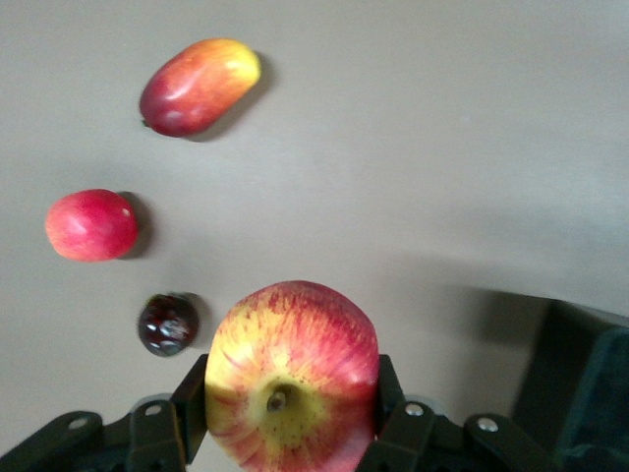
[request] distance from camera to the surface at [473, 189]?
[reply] It's 35.2 cm away.
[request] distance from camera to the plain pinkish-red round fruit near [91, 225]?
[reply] It's 35.5 cm away.
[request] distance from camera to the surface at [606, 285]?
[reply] It's 34.2 cm away.
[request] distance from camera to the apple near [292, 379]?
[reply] It's 12.7 cm away.
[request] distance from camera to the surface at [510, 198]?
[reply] It's 34.7 cm away.
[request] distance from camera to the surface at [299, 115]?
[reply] It's 37.1 cm away.
